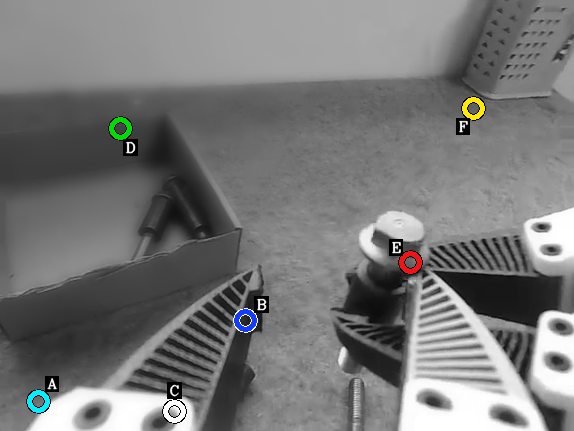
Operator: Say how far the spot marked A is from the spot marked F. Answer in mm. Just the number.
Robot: 583
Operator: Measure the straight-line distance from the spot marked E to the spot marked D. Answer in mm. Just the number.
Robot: 313
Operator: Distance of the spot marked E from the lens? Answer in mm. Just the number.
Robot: 111
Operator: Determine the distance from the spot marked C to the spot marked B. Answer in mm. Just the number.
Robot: 39
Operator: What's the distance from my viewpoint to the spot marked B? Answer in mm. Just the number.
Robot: 111
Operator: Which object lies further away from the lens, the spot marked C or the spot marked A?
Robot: spot marked A
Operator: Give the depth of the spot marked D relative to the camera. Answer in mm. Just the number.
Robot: 352
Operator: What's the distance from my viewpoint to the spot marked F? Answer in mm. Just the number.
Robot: 568
